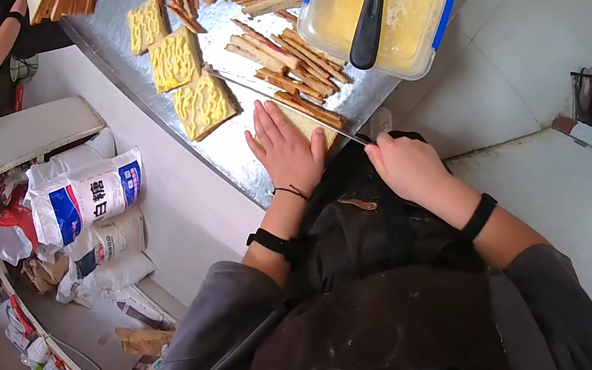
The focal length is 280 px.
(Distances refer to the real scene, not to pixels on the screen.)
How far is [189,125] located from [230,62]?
0.136 metres

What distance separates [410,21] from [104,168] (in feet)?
5.273

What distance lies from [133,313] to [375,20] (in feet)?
8.988

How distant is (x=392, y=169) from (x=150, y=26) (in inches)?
19.57

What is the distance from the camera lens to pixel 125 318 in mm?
2027

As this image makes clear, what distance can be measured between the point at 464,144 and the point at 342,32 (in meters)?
1.093

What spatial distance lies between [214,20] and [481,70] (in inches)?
44.45

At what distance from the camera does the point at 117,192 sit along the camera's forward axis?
1.386 m

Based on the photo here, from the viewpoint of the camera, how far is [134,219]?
5.516 ft

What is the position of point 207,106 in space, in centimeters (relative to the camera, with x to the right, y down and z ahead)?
(-15.6, -13.6, 45.2)

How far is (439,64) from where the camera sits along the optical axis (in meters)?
0.973

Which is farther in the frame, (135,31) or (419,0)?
(135,31)

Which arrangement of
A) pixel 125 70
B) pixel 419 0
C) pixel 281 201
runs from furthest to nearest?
pixel 125 70 > pixel 281 201 > pixel 419 0

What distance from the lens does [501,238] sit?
0.257m

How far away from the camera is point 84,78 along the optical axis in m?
1.487

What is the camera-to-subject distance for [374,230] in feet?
1.149

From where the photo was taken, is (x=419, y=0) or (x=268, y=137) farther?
(x=268, y=137)

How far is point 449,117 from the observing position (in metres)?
1.080

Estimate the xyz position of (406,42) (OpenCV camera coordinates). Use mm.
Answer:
(137, -174, 284)

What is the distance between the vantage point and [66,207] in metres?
1.030

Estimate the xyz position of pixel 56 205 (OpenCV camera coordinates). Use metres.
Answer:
(-1.187, 0.134, 0.974)

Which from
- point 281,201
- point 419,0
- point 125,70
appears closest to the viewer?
point 419,0
